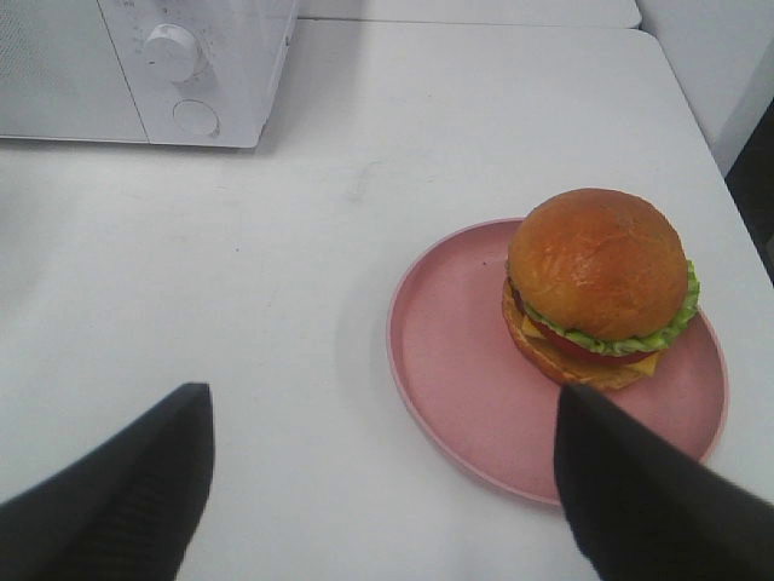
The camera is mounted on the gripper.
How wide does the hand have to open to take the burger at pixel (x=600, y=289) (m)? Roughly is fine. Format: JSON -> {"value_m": 0.11}
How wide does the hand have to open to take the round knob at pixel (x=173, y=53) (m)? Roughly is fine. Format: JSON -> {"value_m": 0.04}
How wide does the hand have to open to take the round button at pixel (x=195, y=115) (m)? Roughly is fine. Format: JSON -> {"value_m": 0.04}
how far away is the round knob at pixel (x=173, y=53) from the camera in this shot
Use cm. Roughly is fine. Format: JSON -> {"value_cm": 43}
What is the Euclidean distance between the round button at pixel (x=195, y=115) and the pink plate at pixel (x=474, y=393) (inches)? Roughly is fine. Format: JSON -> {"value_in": 12}
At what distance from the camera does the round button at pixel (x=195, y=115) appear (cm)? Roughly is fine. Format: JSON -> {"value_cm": 49}
